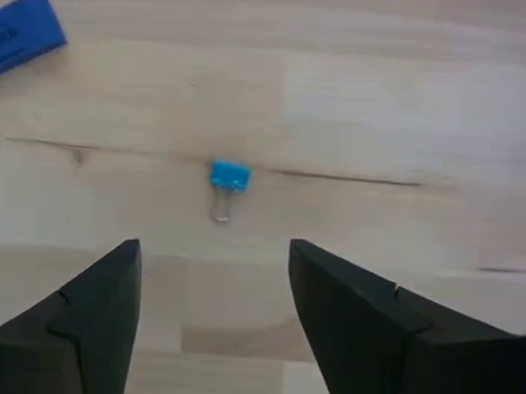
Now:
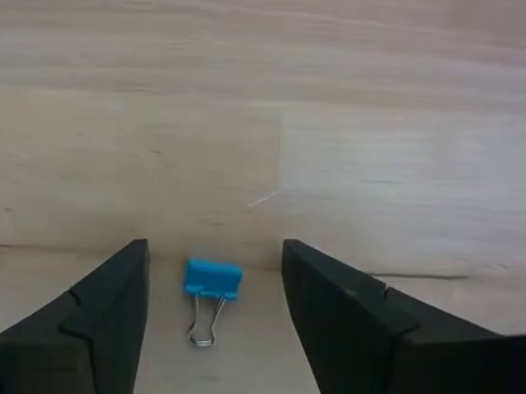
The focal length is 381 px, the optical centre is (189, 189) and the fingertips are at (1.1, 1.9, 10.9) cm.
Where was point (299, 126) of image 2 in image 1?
[296, 68]
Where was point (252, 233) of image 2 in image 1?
[261, 145]
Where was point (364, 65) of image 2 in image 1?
[346, 22]
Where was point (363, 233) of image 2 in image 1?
[343, 149]
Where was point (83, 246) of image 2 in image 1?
[144, 150]
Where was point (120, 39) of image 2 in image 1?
[171, 3]
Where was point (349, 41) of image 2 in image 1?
[335, 4]
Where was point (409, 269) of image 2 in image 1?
[376, 176]
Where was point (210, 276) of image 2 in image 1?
[228, 172]
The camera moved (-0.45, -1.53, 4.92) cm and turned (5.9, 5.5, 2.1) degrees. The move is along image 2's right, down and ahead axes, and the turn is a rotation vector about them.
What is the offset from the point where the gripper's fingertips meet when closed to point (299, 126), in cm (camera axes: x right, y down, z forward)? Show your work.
In image 1: (296, 68)
Lens distortion: small
Without the rotation = (296, 68) rotated by (-5.9, -5.5, -2.1) degrees = (252, 109)
Shift in x = 252 - 299 = -47 px
Pixels from centre = 252 - 189 = 63 px
Depth = (focal length * move right - pixels from centre * move ahead) / shift = (381 * (-0.45) - 63 * 4.92) / (-47) = (-171.45 - 309.96) / (-47) = -481.41 / (-47) = 10.2 cm
Right of the camera = (x - centre x) * depth / focal length = (299 - 189) * 10.2 / 381 = 2.9 cm
Down from the camera = (y - centre y) * depth / focal length = (126 - 189) * 10.2 / 381 = -1.7 cm
From the fingertips = (right, down, depth) - fingertips = (2.9, -1.7, 10.2) - (1.1, 1.9, 10.9) = (1.8, -3.6, -0.7) cm
Between the fingers? no
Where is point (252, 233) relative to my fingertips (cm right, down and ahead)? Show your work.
In image 1: (261, 145)
Lens distortion: small
Without the rotation = (261, 145) rotated by (-5.9, -5.5, -2.1) degrees = (222, 183)
Shift in y = 183 - 233 = -50 px
Pixels from centre = 183 - 189 = -6 px
Depth = (focal length * move down - pixels from centre * move ahead) / shift = (381 * (-1.53) - (-6) * 4.92) / (-50) = (-582.93 - (-29.52)) / (-50) = -553.41 / (-50) = 11.1 cm
Right of the camera = (x - centre x) * depth / focal length = (252 - 189) * 11.1 / 381 = 1.8 cm
Down from the camera = (y - centre y) * depth / focal length = (233 - 189) * 11.1 / 381 = 1.3 cm
From the fingertips = (right, down, depth) - fingertips = (1.8, 1.3, 11.1) - (1.1, 1.9, 10.9) = (0.7, -0.6, 0.2) cm
Between the fingers? yes
